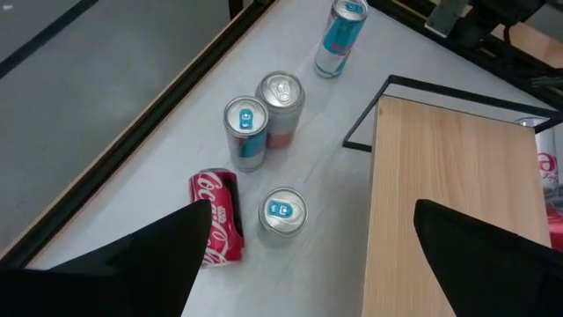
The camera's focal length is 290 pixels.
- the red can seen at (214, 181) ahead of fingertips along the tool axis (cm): 24
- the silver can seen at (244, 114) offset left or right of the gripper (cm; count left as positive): 6
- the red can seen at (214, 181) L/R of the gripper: left
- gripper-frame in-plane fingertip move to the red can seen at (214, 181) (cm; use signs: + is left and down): [10, 9]
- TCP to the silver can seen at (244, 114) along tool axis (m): 0.23
